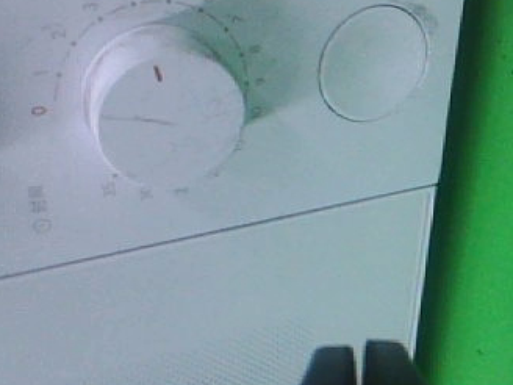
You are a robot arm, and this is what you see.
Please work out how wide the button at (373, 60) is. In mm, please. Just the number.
34

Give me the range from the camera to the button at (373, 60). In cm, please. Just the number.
22

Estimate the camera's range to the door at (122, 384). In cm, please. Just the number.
24

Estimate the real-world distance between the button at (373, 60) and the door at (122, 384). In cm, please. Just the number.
13

